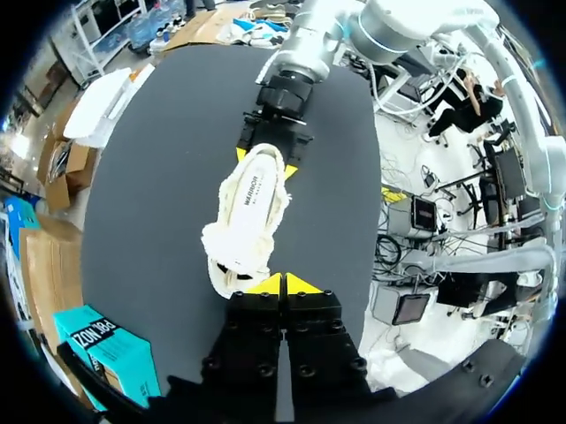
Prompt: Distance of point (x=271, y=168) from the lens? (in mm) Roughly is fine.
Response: 316 millimeters

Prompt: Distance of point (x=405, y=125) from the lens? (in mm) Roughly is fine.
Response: 1513 millimeters

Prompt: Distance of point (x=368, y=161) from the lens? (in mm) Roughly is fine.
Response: 393 millimeters

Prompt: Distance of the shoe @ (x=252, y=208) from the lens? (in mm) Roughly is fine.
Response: 302 millimeters

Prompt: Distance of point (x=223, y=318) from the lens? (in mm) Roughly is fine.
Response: 284 millimeters

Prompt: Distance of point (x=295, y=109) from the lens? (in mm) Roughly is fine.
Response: 232 millimeters

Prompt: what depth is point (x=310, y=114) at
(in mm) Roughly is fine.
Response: 390 millimeters

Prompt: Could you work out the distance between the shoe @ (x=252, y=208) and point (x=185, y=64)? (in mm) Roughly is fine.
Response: 500 millimeters

